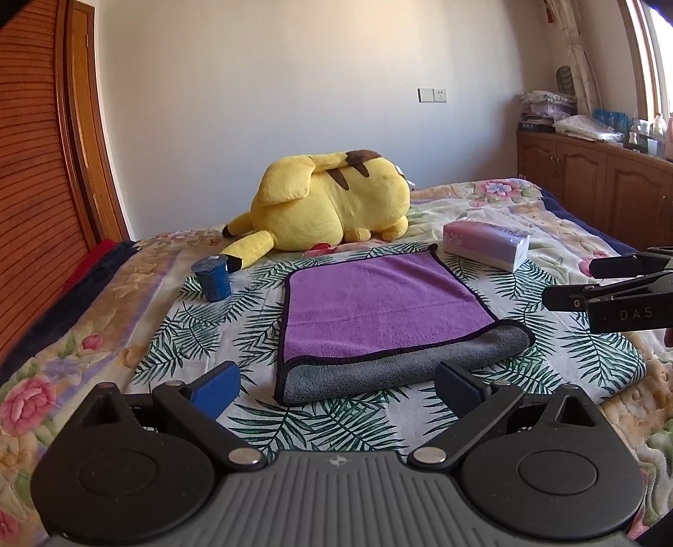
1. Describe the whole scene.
A black gripper is held over a bed with a floral cover, where a purple and grey towel lies on a leaf-print cloth. A yellow plush toy, a small blue container and a pink and white pack sit around the towel. Wooden furniture stands on both sides of the room, and another black gripper reaches in from the right.
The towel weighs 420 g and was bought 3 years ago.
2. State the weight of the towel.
420 g
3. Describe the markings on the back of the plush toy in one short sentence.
It has brown stripes on its yellow back.
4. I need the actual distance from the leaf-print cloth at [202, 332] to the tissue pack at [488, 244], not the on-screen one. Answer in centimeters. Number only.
48.9
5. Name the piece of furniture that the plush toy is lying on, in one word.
Bed
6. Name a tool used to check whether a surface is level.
A spirit level
